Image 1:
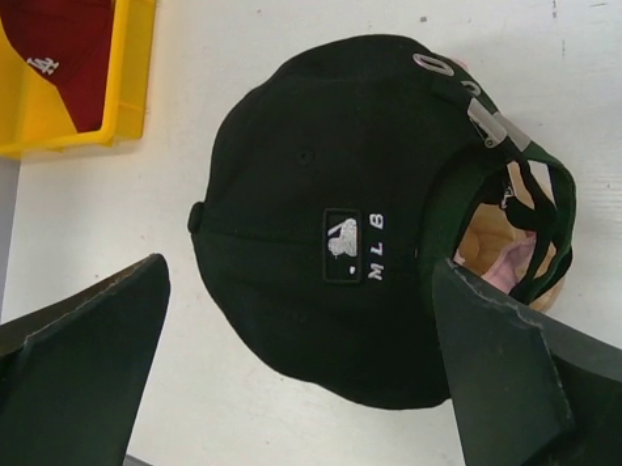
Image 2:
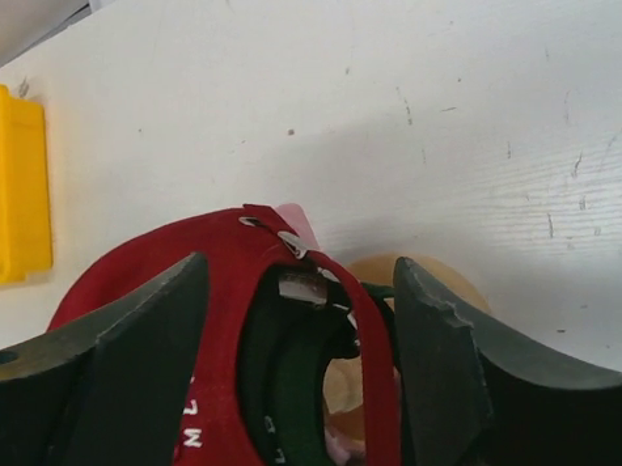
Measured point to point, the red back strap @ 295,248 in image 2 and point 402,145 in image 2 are 219 mm apart.
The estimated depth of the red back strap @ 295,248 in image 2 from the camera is 208 mm.
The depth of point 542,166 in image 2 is 341 mm.
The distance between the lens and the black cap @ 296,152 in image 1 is 218 mm.
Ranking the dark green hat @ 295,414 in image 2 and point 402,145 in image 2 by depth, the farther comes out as point 402,145 in image 2.
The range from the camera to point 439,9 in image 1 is 453 mm.
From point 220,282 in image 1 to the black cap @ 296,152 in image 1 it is 74 mm.
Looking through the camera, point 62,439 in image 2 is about 68 mm away.
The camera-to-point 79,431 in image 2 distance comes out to 72 mm.
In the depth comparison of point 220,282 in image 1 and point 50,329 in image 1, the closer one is point 50,329 in image 1.
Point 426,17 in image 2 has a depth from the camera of 387 mm.
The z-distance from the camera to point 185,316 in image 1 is 602 mm.
